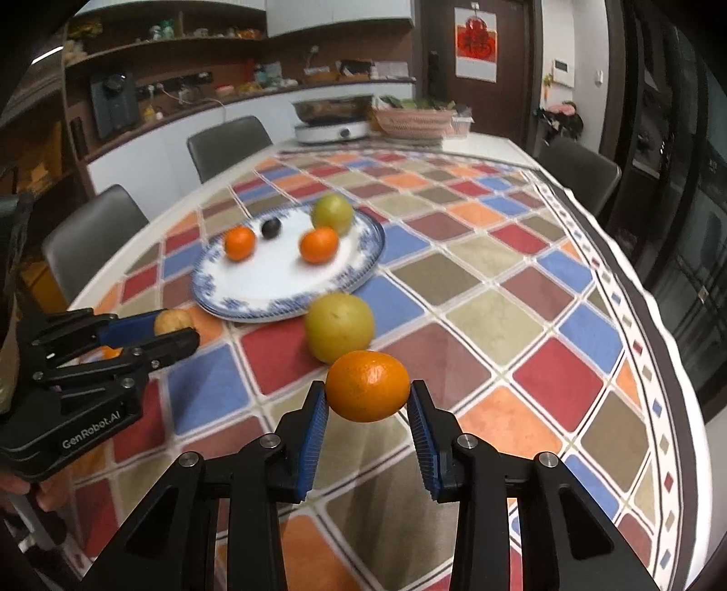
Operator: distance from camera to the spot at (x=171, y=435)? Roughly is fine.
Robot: 6 in
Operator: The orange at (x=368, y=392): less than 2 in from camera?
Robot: No
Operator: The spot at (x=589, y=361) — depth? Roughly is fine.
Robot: 7 in
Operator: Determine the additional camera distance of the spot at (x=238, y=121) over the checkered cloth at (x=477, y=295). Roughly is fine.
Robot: 22 in
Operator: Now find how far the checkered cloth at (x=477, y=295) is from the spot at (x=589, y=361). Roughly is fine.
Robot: 5 in
